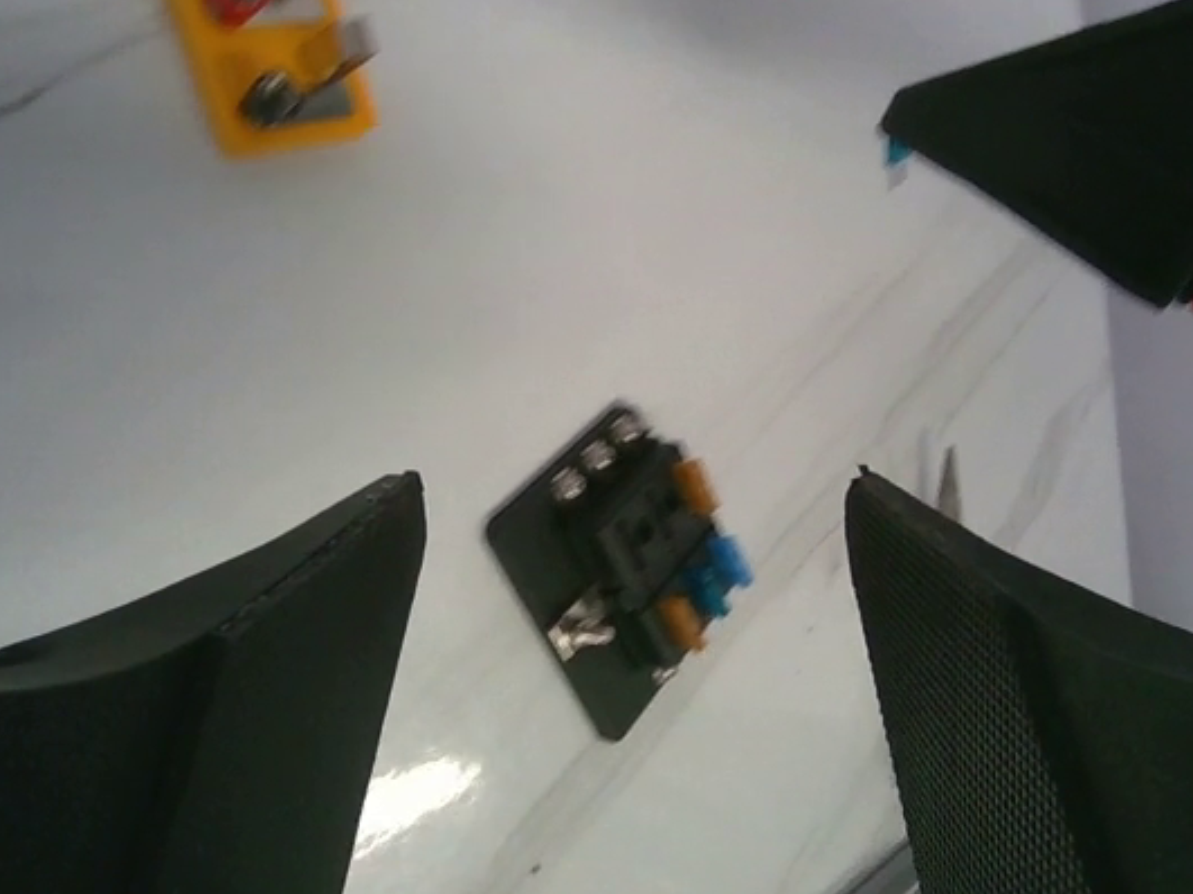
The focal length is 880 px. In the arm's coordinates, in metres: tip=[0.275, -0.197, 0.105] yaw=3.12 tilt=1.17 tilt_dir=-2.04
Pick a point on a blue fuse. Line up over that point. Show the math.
Blue fuse: at (726, 553)
Going straight down, the gripper lands at: (324, 478)
Gap right in the image ≈ 0.124 m
Gap up in the image ≈ -0.025 m
Image right, in the arm's axes = (cos(yaw), sin(yaw)) = (cos(3.12), sin(3.12)) = (-1.000, 0.022)
Image up, in the arm's axes = (-sin(yaw), cos(yaw)) = (-0.022, -1.000)
Move = gap right · image right + gap up · image up = 0.124 · (-1.000, 0.022) + (-0.025) · (-0.022, -1.000) = (-0.123, 0.028) m
New position = tip + move = (0.275, -0.197) + (-0.123, 0.028) = (0.152, -0.169) m
Distance to move = √((-0.123)² + 0.028²) = 0.126 m
Lined up before moving (within 0.02 m)? 0.126 ≥ 0.02, so no
